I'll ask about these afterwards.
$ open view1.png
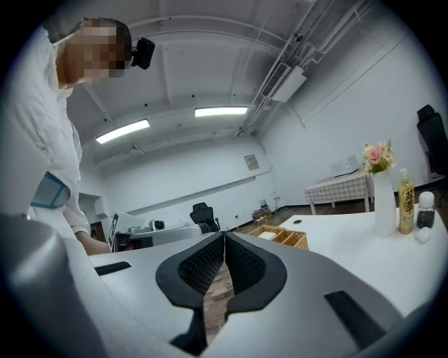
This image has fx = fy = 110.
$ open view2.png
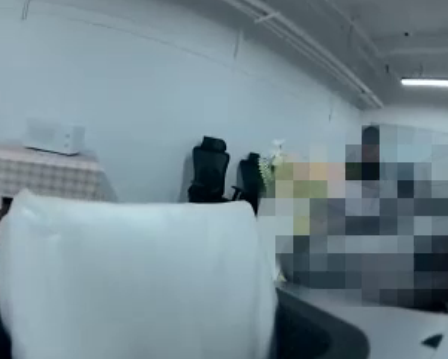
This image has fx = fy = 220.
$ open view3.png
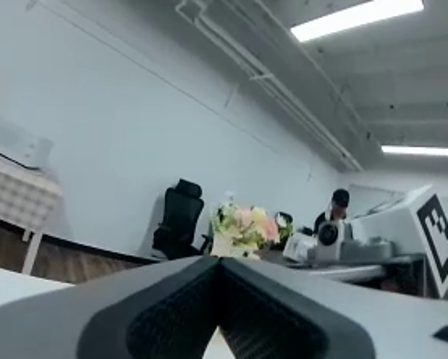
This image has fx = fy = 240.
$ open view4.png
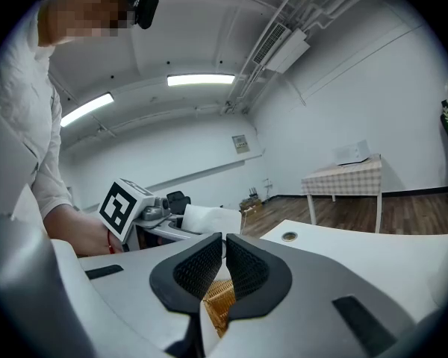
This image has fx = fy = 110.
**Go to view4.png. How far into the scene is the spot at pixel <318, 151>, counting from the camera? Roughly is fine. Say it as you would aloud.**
One hundred eighty-four centimetres.

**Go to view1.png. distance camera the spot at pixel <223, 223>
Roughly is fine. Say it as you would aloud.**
Two hundred ninety-six centimetres.

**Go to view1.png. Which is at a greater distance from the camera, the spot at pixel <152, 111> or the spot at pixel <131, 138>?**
The spot at pixel <131, 138>.

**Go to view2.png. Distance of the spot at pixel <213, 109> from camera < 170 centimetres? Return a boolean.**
False

